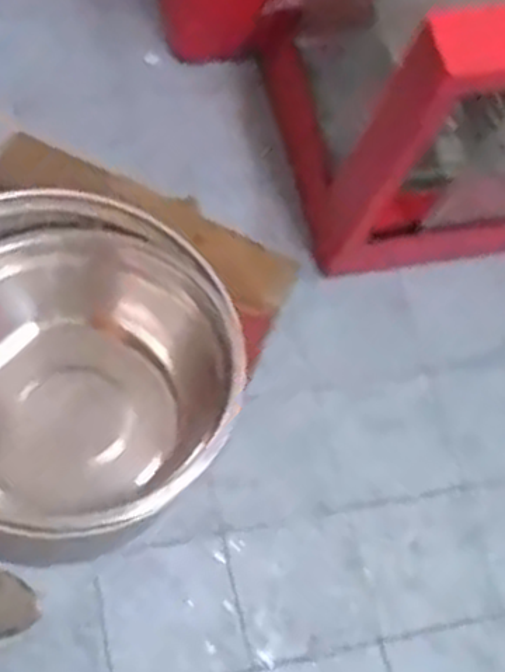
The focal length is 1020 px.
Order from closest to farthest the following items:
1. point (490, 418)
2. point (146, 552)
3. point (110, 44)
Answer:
point (146, 552)
point (490, 418)
point (110, 44)

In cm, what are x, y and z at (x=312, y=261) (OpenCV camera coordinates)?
(10.4, -13.1, 180.3)

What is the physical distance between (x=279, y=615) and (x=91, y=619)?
278 mm

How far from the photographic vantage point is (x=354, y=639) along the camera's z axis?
59.78 inches

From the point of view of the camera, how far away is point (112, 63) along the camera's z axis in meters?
1.87

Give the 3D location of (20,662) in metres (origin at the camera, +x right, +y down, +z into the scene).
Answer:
(-0.325, 0.457, 1.418)

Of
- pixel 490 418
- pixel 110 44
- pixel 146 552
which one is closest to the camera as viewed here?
pixel 146 552

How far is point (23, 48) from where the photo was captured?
187.6 centimetres

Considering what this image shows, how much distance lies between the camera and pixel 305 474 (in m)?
1.58

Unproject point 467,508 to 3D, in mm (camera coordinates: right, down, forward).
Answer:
(329, 264, 1589)

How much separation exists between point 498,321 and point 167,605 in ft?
2.60

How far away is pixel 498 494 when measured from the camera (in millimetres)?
1599

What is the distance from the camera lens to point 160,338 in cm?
68.2

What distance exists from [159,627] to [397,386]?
54.9 centimetres

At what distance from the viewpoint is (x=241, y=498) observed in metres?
1.55

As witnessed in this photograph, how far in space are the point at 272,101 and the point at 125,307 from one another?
3.934ft

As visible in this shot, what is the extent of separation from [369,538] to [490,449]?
251 mm

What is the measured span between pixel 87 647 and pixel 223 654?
7.85 inches

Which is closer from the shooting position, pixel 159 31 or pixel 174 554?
pixel 174 554

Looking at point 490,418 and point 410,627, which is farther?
point 490,418

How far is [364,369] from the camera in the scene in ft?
5.67

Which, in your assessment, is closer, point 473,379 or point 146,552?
point 146,552

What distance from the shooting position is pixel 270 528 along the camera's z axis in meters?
1.55
